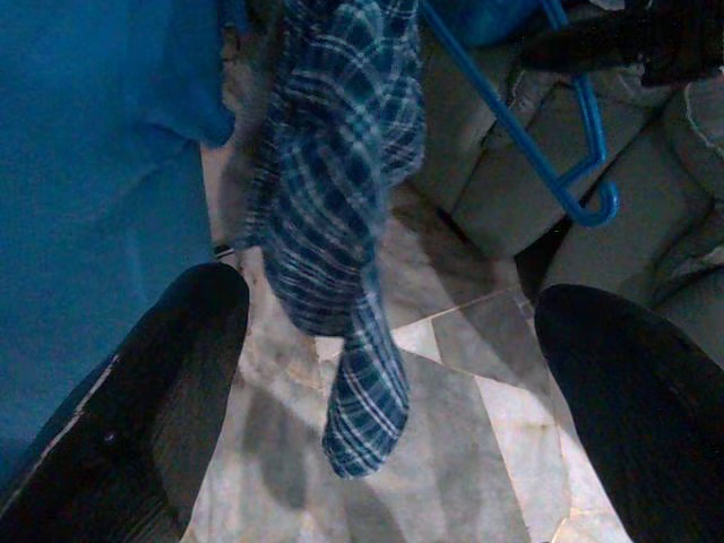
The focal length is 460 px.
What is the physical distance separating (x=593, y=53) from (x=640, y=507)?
0.283m

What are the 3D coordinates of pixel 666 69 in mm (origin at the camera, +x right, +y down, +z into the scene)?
(164, -110, 246)

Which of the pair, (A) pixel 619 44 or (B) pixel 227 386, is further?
(A) pixel 619 44

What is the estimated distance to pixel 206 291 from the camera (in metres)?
0.084

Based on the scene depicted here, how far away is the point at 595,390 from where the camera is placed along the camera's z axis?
0.257 feet

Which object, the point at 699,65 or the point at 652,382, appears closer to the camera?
the point at 652,382

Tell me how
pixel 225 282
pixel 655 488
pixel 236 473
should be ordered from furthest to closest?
pixel 236 473, pixel 225 282, pixel 655 488

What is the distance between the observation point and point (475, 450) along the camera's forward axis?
0.841m

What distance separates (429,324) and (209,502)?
514mm

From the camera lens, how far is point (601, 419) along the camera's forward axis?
0.250 ft

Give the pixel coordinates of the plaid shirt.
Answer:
(339, 205)

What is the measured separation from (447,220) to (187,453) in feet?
3.529

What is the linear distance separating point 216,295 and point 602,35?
0.284 meters

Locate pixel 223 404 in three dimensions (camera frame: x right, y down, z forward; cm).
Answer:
(-2.8, 2.6, 8.9)

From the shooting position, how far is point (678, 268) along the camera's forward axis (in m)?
0.700

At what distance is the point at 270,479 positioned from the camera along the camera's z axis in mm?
749

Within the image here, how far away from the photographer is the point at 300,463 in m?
0.770

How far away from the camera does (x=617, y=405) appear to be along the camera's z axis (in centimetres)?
7.2
